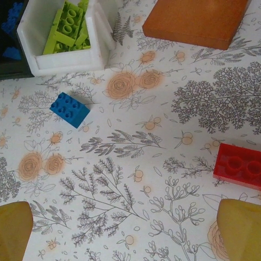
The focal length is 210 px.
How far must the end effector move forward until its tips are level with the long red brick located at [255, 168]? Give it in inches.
Looks like 3.4 inches.

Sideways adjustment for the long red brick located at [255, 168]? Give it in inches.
Roughly 4.7 inches to the right for the long red brick located at [255, 168].

